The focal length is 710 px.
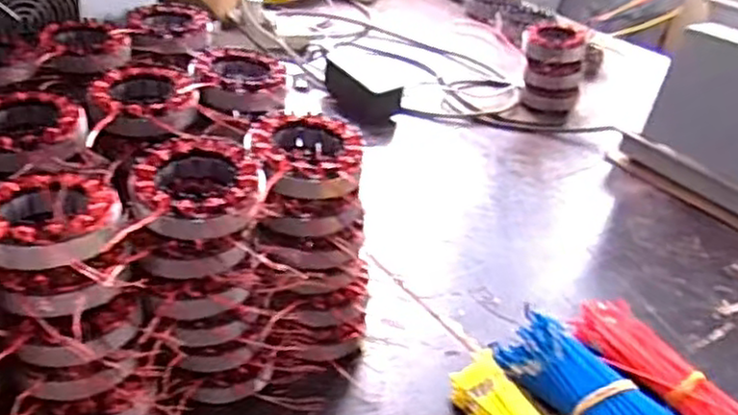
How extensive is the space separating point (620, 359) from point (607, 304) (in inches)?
2.53

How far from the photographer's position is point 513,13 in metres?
1.404

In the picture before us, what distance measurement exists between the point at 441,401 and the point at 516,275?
22.4 cm

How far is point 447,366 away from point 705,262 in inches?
14.29

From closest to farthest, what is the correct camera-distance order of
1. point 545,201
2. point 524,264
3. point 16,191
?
point 16,191
point 524,264
point 545,201

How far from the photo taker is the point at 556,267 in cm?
78.6

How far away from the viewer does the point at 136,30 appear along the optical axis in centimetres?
68.4

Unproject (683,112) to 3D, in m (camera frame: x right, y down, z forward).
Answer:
(0.392, -0.119, 0.939)

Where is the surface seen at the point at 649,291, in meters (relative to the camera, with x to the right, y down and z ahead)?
(0.282, 0.086, 0.752)

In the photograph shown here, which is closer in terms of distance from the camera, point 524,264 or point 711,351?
point 711,351

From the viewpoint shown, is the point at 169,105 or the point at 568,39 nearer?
the point at 169,105

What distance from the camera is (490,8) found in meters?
1.444

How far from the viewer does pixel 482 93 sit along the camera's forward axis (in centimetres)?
112.4

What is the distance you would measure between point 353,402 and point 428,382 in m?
0.068

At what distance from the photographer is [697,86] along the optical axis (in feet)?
3.009

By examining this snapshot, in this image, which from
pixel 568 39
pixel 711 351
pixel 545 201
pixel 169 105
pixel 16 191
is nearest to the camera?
pixel 16 191

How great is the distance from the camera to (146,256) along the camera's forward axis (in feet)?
1.493

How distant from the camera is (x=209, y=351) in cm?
50.9

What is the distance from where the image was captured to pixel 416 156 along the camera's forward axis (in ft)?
3.135

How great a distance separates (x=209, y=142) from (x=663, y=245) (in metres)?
0.554

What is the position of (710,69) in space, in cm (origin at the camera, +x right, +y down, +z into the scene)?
(40.5, -16.5, 89.9)

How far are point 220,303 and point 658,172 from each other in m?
0.685
